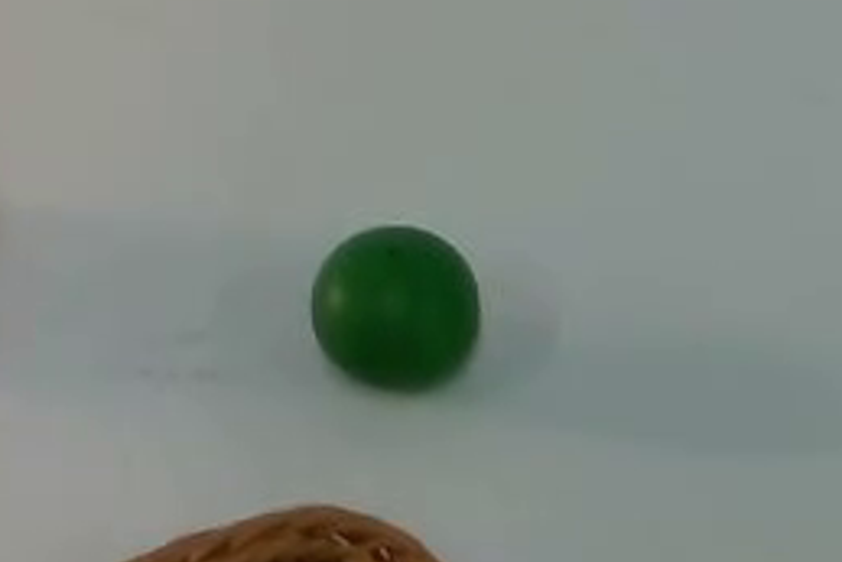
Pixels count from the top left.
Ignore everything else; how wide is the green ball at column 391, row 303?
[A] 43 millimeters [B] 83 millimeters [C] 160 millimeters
[A]
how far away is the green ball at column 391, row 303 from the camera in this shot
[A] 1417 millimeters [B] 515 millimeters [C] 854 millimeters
[B]
